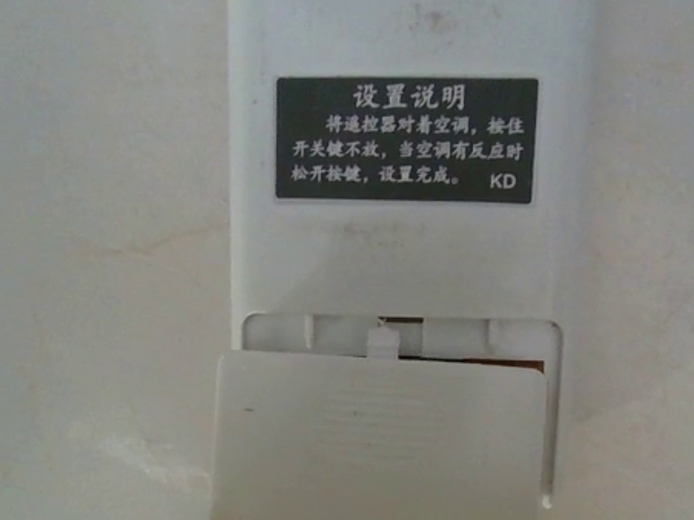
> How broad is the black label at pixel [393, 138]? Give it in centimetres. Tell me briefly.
The black label at pixel [393, 138] is roughly 1.7 cm across.
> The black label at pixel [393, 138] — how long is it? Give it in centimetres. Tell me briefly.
The estimate for the length of the black label at pixel [393, 138] is 3.7 cm.
